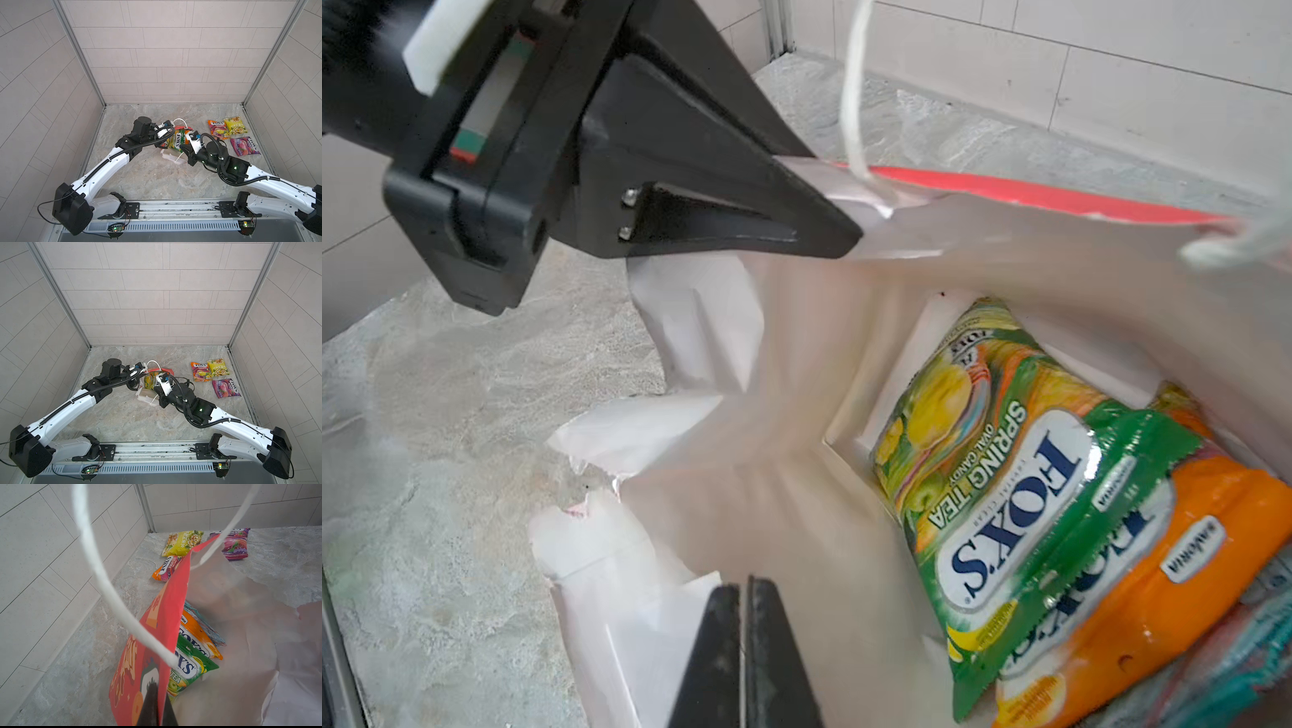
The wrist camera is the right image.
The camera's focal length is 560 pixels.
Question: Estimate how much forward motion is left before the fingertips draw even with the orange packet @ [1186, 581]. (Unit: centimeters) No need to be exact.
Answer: Approx. 6 centimeters.

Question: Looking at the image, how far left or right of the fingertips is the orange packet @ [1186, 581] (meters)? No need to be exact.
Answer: It's 0.15 meters to the right.

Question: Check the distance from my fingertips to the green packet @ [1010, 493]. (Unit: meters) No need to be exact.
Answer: About 0.19 meters from the green packet @ [1010, 493].

